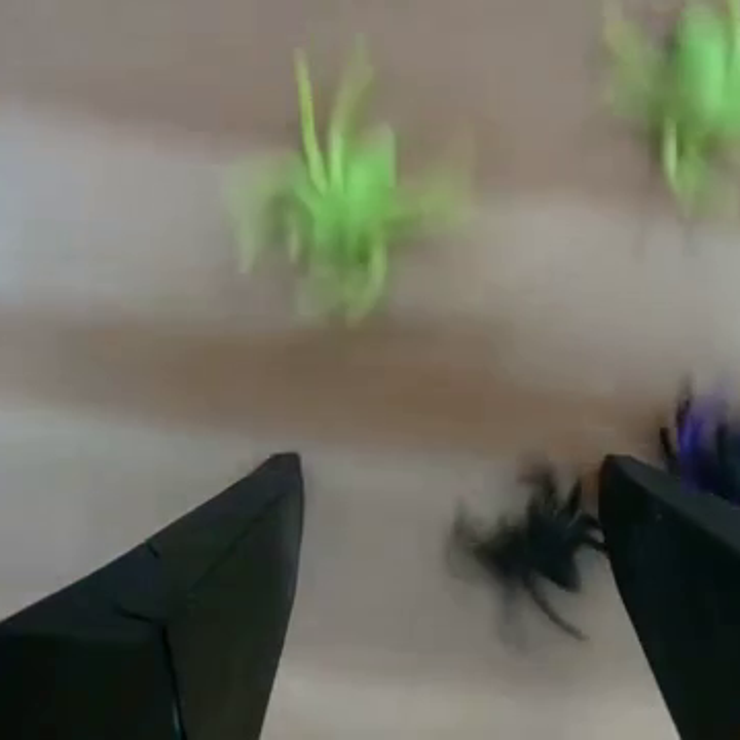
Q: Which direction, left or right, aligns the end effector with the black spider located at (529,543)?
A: right
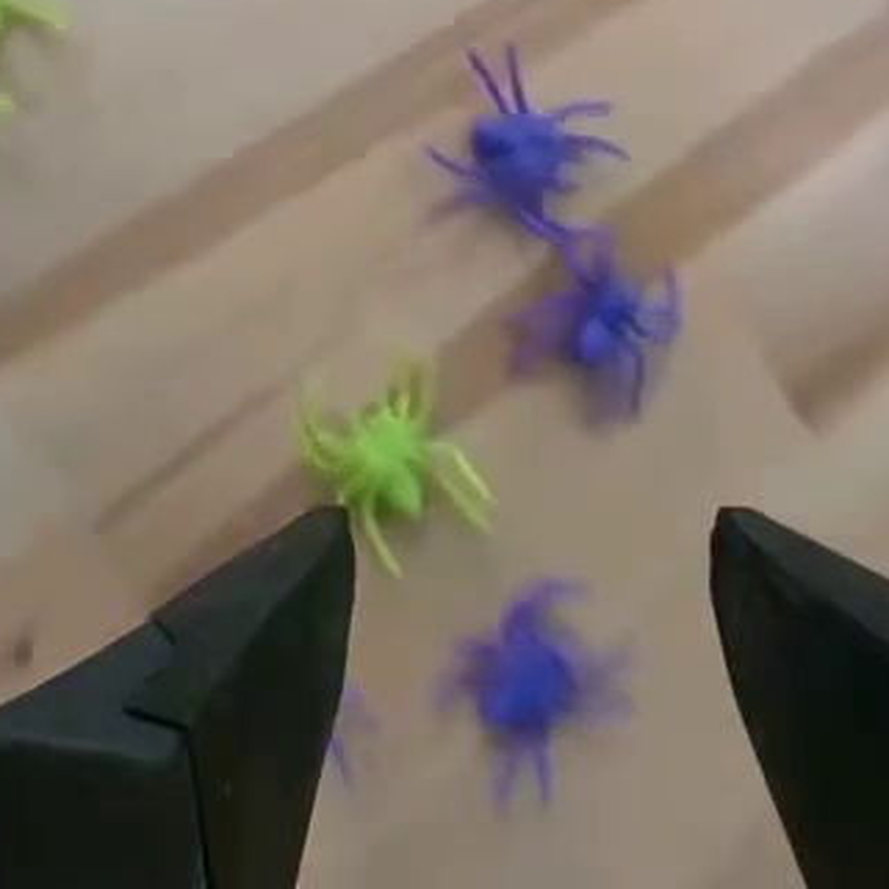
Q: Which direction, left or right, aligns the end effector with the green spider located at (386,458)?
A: left
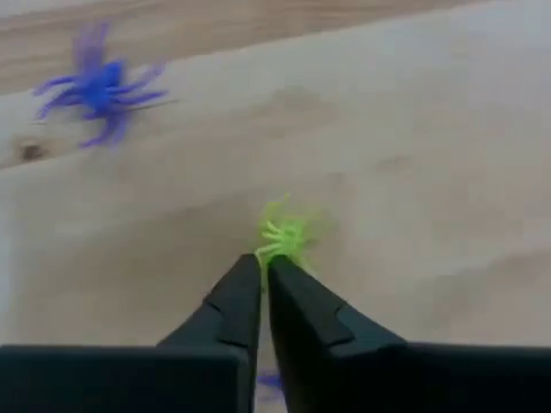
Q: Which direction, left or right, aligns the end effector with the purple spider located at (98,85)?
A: left
